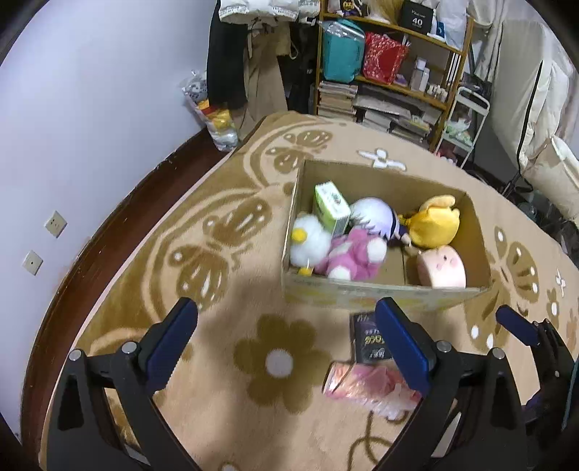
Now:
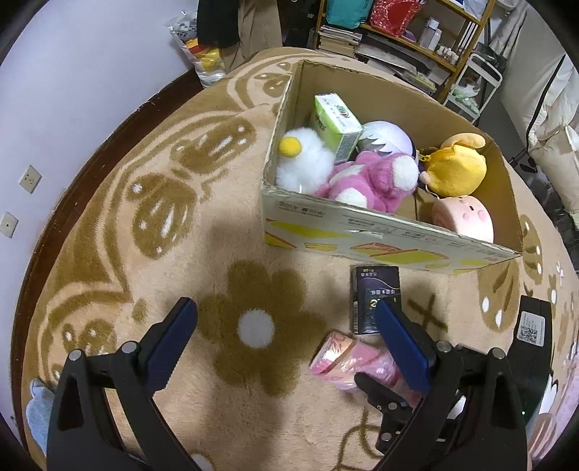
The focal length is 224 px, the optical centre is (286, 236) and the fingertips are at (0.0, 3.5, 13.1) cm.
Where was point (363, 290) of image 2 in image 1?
[359, 331]
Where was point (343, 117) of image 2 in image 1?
[336, 205]
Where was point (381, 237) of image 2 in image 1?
[364, 294]
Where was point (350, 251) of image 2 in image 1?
[347, 303]
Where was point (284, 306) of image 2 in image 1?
[300, 346]
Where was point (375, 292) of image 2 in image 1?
[369, 332]
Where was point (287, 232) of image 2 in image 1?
[300, 294]
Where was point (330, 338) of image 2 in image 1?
[334, 367]
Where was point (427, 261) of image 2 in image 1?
[408, 305]
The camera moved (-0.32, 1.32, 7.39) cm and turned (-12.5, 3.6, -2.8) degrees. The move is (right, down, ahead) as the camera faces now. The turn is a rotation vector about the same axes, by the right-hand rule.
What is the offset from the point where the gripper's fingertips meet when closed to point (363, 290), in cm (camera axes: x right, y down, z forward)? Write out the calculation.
In image 1: (359, 331)
Lens distortion: too large to triangulate
Estimated depth ≈ 18.7 cm
Right of the camera ≈ 6.9 cm
Down from the camera ≈ 4.8 cm
From the fingertips = (right, down, depth) - fingertips = (6.9, 4.8, 18.7) - (0.0, 3.5, 13.1) = (6.9, 1.3, 5.6) cm
Between the fingers? no
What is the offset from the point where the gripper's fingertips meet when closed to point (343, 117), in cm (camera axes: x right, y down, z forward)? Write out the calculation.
In image 1: (336, 205)
Lens distortion: too large to triangulate
Estimated depth ≈ 16.8 cm
Right of the camera ≈ 4.9 cm
Down from the camera ≈ -10.2 cm
From the fingertips = (right, down, depth) - fingertips = (4.9, -10.2, 16.8) - (0.0, 3.5, 13.1) = (4.9, -13.7, 3.7) cm
Between the fingers? no
